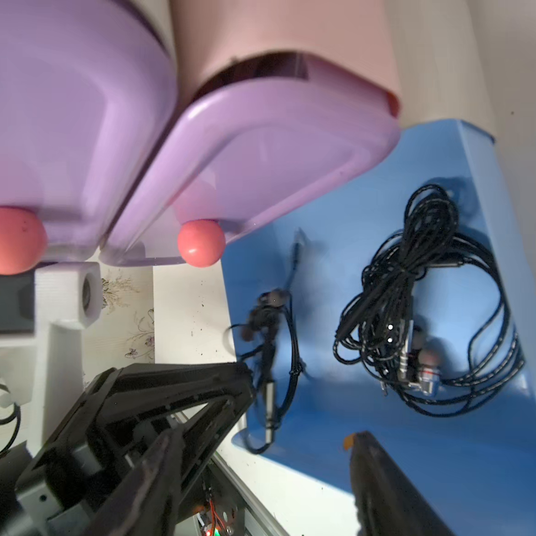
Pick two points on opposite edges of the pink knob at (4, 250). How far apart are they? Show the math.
Real size ≈ 2.1 cm
Edge pixels: (4, 207), (4, 274)
Size in pixels = 274 - 207 = 67 px
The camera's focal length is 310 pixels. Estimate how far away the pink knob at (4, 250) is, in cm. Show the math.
Depth = focal length * real size / size in pixels = 310 * 2.1 / 67 = 9.7 cm
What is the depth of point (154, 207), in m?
0.11
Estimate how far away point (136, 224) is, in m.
0.13
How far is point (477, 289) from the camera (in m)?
0.15
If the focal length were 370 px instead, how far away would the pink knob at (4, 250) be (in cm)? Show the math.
Depth = focal length * real size / size in pixels = 370 * 2.1 / 67 = 11.6 cm
